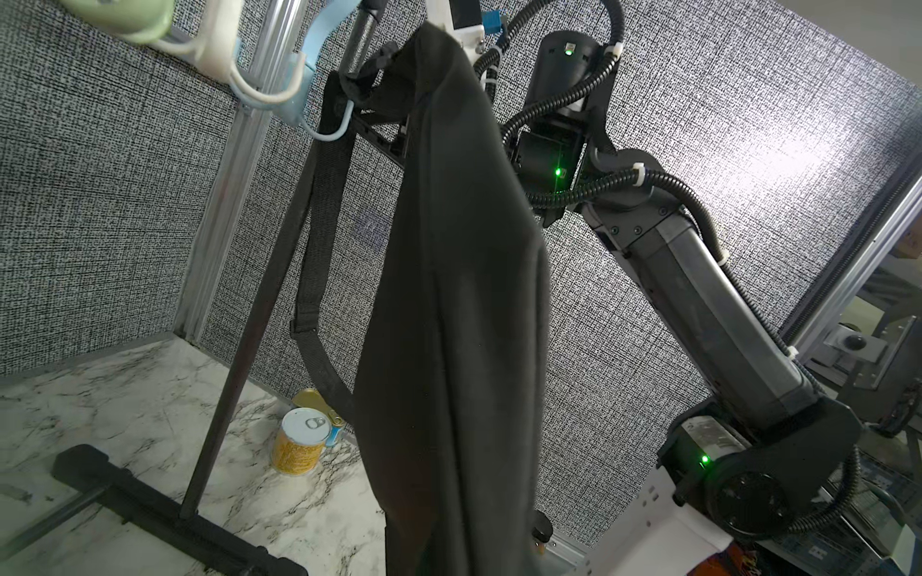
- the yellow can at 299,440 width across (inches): 2.7
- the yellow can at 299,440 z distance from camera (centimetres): 47.5
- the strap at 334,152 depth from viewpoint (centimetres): 26.3
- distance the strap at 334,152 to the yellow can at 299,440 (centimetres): 40.3
